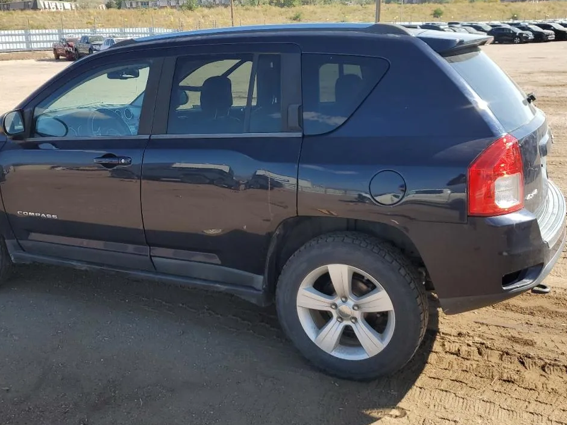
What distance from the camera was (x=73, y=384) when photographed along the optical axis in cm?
354

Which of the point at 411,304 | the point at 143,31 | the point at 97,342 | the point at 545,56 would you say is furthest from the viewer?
the point at 143,31

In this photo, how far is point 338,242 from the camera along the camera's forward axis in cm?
338

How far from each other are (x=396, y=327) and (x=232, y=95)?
5.62 ft

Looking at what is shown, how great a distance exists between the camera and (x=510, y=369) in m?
3.65

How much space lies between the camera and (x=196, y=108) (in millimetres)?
3851

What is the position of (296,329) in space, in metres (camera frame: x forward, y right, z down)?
(3.60, 0.08, 0.70)

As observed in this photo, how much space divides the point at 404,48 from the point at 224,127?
45.8 inches

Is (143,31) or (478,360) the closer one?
(478,360)

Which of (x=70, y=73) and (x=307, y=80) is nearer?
(x=307, y=80)

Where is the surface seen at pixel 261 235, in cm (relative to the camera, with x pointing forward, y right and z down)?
(360, -14, 14)

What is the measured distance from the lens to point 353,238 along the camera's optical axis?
3.38 meters

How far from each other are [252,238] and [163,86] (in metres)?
1.20

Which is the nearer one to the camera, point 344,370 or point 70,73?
point 344,370

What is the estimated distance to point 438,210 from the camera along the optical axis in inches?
123

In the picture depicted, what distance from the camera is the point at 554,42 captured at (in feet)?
153

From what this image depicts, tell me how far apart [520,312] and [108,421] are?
2.88 metres

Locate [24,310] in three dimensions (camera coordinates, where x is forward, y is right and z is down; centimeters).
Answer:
(444, -196, 74)

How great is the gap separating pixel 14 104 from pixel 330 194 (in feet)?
48.7

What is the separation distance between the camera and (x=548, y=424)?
3.15 metres

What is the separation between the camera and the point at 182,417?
324 centimetres

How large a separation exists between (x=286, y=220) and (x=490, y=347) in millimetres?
1566

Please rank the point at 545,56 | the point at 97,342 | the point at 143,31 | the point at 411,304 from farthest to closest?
the point at 143,31 → the point at 545,56 → the point at 97,342 → the point at 411,304
